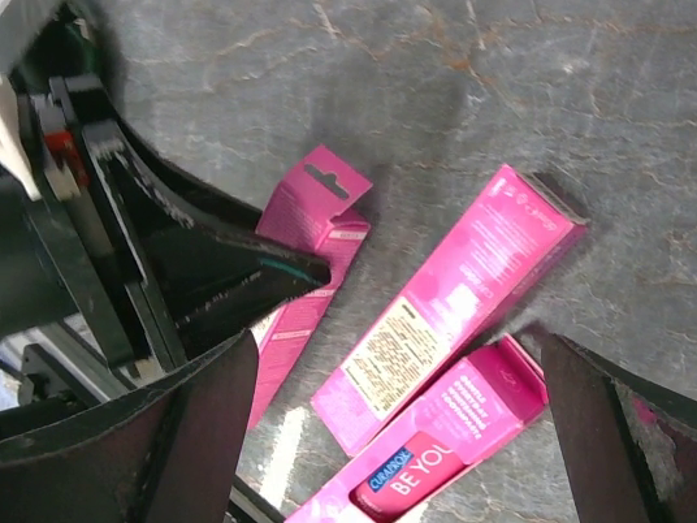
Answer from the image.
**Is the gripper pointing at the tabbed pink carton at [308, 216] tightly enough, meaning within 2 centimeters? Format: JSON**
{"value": false}

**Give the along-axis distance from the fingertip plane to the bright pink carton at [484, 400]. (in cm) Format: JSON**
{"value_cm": 2.1}

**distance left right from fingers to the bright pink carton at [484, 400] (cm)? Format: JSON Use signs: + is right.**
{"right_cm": 3.6}

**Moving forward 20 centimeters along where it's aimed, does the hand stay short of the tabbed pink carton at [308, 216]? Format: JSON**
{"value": false}

